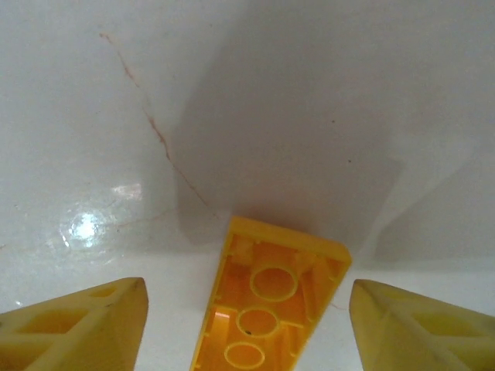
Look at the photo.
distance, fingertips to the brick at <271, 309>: 0.4in
